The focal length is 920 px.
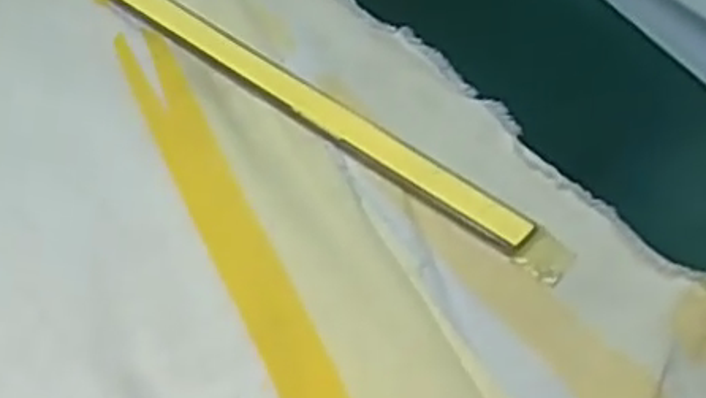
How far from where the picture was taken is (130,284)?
0.27 meters

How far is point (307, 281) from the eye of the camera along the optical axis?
0.873 ft

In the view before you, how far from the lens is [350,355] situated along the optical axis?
9.95 inches

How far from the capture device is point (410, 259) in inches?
10.73

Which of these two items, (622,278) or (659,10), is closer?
(622,278)

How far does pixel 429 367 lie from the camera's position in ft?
0.82

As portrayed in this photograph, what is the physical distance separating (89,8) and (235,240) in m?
0.12

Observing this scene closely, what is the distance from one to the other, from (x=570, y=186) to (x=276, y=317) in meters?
0.10

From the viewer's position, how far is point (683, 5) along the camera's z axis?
1.073ft

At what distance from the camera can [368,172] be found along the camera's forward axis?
293 millimetres

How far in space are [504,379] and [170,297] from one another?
9.7cm

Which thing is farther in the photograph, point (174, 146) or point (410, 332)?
point (174, 146)

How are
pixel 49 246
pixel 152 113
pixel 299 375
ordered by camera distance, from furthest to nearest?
1. pixel 152 113
2. pixel 49 246
3. pixel 299 375

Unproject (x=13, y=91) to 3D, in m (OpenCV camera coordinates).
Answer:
(-0.119, -0.038, 0.317)

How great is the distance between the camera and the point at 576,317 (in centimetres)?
26.0

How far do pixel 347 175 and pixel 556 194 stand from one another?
2.55 inches

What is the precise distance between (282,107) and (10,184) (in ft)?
0.30

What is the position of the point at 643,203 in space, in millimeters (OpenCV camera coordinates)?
(87, 1, 280)

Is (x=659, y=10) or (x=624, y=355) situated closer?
(x=624, y=355)

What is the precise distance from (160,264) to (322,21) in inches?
4.45

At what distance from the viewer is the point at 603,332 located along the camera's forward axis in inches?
10.05

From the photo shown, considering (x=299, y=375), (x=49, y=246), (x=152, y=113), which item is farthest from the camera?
(x=152, y=113)

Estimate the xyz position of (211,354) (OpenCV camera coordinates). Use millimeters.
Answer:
(-39, 43, 253)
